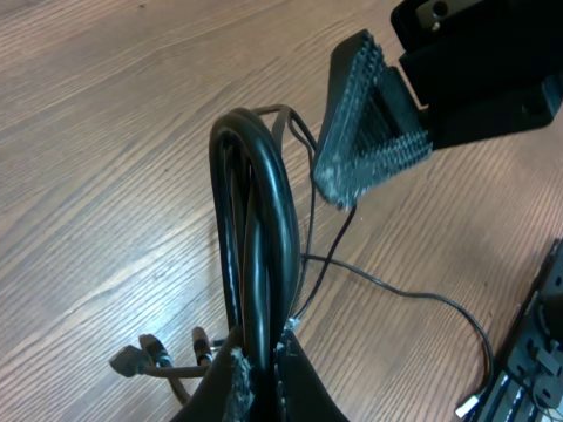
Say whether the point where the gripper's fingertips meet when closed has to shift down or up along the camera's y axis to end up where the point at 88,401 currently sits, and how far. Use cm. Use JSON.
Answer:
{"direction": "down", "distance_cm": 13.4}

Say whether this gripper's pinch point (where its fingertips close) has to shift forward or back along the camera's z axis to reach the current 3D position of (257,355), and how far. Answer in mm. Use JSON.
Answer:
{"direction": "back", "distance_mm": 17}

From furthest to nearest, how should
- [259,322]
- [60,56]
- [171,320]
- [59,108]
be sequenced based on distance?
1. [60,56]
2. [59,108]
3. [171,320]
4. [259,322]

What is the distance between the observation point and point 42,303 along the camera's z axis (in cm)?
35.1

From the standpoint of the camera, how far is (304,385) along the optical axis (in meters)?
0.065

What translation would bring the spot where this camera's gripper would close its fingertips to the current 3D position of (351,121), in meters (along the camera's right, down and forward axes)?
(0.031, -0.068, 0.053)

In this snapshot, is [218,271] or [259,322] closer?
[259,322]

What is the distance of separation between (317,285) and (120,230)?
0.736 ft

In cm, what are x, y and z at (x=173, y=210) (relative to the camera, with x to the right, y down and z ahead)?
(-12.3, -0.1, 42.8)

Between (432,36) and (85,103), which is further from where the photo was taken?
(85,103)

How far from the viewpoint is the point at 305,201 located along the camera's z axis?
48.1 centimetres

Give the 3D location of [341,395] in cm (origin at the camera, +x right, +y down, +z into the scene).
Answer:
(6.2, 18.9, 39.1)

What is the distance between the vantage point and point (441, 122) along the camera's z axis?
0.178m

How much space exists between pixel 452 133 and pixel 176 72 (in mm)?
435

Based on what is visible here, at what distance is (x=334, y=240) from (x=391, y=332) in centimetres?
12.2

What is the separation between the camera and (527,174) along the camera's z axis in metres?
0.617

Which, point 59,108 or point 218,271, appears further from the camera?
point 59,108

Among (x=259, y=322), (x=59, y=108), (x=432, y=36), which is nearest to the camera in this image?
(x=259, y=322)

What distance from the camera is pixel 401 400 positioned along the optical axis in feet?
1.331

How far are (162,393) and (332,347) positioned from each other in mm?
177

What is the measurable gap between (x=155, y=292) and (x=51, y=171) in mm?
179

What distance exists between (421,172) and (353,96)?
1.447 feet

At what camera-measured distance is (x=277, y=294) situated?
0.273 ft

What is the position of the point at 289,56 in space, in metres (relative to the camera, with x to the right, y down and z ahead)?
(0.012, -0.239, 0.591)

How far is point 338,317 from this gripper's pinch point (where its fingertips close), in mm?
349

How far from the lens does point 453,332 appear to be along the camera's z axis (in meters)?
0.458

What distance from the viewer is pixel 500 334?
473mm
